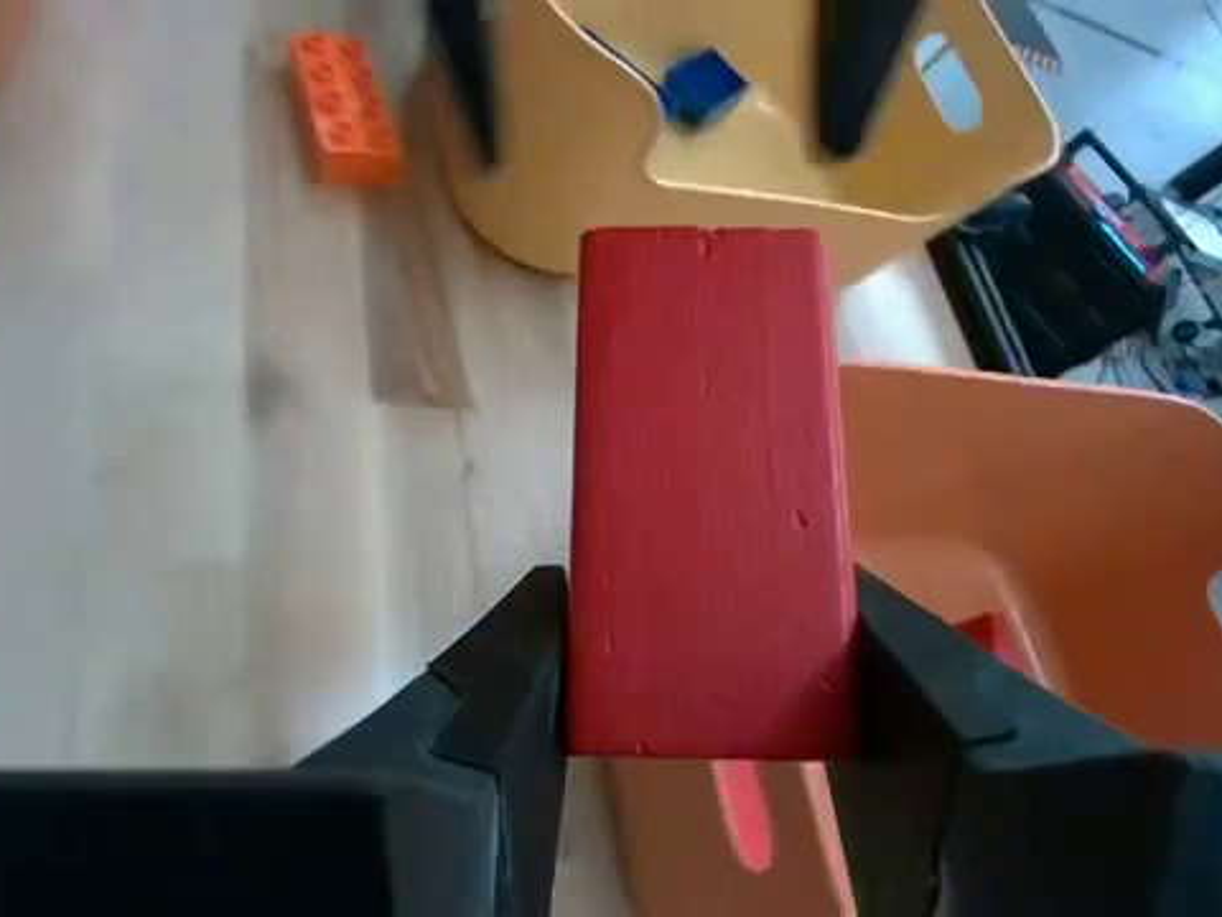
1. Could a parallel gripper set to 59 millimeters close around the red block near <696, 485>?
Yes
2. From the image, estimate how long the red block near <696, 485> really is. Measure in millimeters.
Approx. 59 millimeters
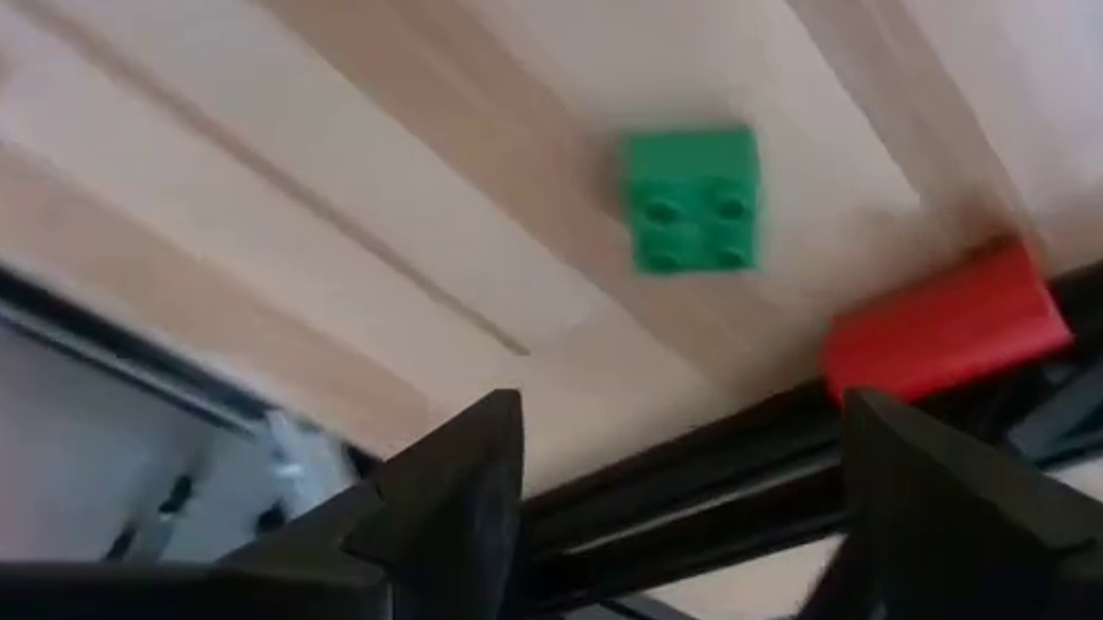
3. Could a parallel gripper set to 50 millimeters close around the loose green block near <691, 201>?
Yes
